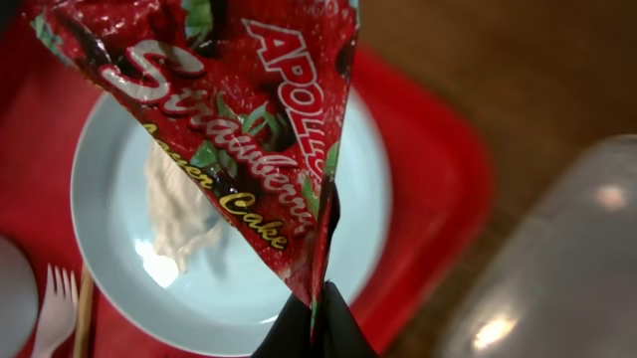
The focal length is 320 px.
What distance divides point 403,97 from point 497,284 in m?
0.125

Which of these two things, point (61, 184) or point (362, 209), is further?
point (61, 184)

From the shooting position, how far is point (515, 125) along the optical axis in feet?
0.631

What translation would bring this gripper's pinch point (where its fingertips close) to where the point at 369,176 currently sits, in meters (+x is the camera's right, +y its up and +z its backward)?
(0.030, 0.036, -0.082)

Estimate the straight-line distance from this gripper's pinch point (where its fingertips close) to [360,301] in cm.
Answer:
11.7

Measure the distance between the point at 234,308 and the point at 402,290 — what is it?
4.09 inches

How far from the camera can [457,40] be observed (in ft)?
0.636

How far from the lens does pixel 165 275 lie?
0.669 ft

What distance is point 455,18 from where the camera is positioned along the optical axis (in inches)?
7.63

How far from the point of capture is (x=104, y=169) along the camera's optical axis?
0.198 meters

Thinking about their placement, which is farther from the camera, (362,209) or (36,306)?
(36,306)

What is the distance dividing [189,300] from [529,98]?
0.795ft

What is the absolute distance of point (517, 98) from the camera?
19.2 centimetres

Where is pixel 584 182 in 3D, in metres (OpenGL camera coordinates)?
(0.155, -0.002, -0.184)

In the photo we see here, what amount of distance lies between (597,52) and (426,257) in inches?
6.18

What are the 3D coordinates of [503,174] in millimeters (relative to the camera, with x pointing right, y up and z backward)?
(113, 2, -193)

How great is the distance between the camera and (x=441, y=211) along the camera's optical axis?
0.195 m

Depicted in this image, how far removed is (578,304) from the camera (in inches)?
7.49

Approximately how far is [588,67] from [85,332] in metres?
0.355

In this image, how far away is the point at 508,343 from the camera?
193 mm

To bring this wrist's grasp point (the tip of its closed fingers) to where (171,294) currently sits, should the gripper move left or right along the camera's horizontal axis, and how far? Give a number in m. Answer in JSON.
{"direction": "left", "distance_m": 0.091}

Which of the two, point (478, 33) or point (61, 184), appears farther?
point (61, 184)

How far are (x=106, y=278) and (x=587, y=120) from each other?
30.5 cm

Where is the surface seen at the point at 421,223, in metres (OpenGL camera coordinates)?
(0.065, -0.027, -0.196)

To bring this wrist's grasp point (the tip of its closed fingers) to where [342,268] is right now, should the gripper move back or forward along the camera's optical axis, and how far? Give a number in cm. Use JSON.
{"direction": "forward", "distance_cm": 8.8}
